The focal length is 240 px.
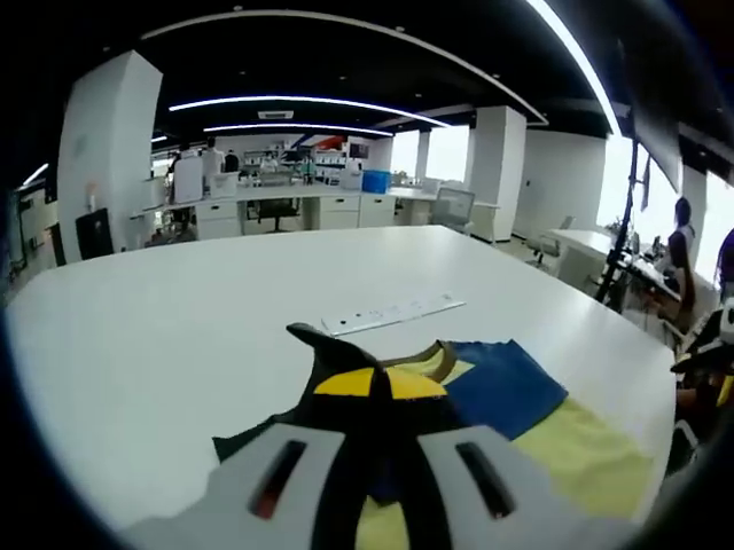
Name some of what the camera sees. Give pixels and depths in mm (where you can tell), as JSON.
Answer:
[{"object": "white pillar", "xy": [103, 148]}, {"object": "long white strip", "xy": [384, 313], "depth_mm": 433}, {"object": "garment", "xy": [504, 395], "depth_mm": 251}]

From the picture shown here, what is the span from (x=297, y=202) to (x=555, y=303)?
3179 millimetres

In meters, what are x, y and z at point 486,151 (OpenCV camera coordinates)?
(2.001, -2.124, 3.714)

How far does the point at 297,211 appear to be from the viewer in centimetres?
298.5

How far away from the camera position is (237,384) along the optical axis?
24.4 cm

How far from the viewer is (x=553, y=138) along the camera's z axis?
3.38 m

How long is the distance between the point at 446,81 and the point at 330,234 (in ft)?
12.99

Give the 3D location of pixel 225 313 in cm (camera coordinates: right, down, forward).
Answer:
(-27.9, 8.3, 37.6)

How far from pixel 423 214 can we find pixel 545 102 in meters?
3.19

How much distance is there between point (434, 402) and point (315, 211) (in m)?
2.41

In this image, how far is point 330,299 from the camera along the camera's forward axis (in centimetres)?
46.5

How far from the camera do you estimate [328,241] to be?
0.80 meters

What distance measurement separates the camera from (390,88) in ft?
12.08

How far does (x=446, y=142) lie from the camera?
17.330 ft

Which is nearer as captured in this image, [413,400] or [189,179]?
[413,400]

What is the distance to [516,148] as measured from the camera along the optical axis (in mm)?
3500

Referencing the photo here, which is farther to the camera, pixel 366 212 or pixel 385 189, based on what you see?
pixel 385 189

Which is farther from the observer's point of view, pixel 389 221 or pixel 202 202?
pixel 389 221
